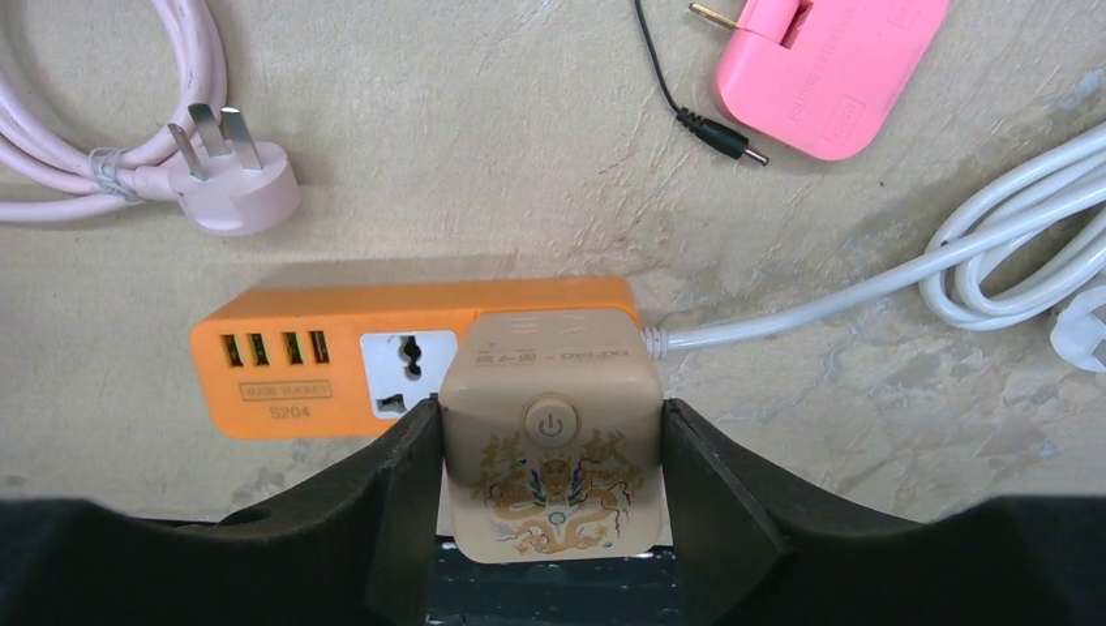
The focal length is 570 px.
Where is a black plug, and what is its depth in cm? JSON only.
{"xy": [716, 136], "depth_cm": 19.7}
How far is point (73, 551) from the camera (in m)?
0.037
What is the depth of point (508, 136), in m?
0.204
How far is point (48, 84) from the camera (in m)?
0.198
